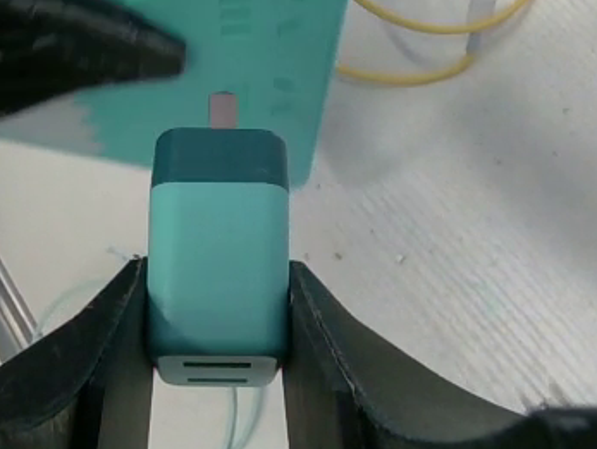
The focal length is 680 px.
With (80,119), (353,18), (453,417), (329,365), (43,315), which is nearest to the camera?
(453,417)

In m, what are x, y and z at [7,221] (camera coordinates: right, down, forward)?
(-0.184, -0.002, 0.412)

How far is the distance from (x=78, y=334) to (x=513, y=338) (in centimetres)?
22.2

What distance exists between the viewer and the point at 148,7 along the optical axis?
15.3 centimetres

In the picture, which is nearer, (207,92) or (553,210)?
(207,92)

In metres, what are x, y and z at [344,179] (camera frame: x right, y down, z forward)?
(0.020, -0.020, 0.309)

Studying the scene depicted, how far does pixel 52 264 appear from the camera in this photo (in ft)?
1.300

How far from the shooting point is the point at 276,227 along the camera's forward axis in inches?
5.00

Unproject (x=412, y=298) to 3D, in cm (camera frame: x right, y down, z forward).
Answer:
(4.8, 3.2, 30.0)

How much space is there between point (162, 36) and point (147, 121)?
40 mm

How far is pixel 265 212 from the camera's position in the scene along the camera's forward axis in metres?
0.127

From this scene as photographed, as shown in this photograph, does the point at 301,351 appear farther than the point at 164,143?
No

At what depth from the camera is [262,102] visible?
7.82 inches

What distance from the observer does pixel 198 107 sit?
7.60 inches

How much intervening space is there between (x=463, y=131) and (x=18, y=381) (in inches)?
9.33

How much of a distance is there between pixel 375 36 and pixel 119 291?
0.699ft

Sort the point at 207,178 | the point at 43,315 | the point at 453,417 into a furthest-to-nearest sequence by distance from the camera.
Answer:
1. the point at 43,315
2. the point at 207,178
3. the point at 453,417

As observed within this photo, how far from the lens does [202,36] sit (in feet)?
0.539

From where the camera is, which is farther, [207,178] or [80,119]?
[80,119]

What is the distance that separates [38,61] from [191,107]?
2.16 inches

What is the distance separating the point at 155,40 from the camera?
15.7 centimetres

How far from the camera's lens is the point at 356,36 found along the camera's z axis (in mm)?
300

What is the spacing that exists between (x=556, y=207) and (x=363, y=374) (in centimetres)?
20.7
